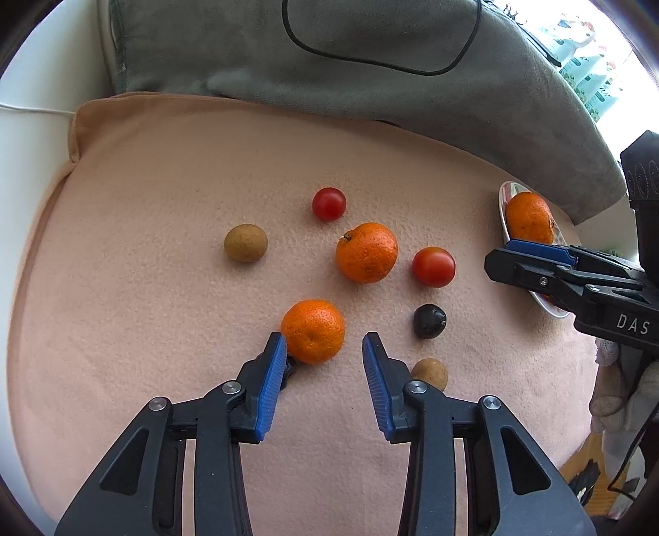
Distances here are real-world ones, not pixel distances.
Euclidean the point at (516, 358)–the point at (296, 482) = 218 mm.
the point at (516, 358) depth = 183 mm.
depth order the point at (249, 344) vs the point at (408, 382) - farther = The point at (249, 344).
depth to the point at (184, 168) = 169 mm.
